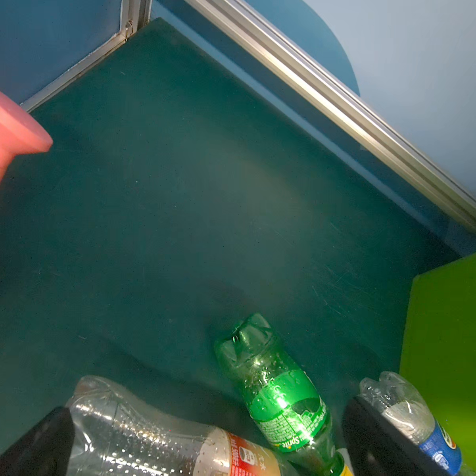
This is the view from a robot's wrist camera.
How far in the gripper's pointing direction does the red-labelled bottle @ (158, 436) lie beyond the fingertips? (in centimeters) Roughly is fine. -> 6
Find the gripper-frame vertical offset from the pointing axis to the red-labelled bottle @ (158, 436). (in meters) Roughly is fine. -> down 0.11
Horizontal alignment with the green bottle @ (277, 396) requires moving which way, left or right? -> right
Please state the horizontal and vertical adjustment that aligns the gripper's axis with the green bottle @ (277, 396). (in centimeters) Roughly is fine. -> right 6; down 11
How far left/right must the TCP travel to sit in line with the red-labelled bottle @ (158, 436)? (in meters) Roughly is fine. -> left 0.03
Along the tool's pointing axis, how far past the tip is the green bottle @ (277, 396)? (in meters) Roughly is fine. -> 0.09
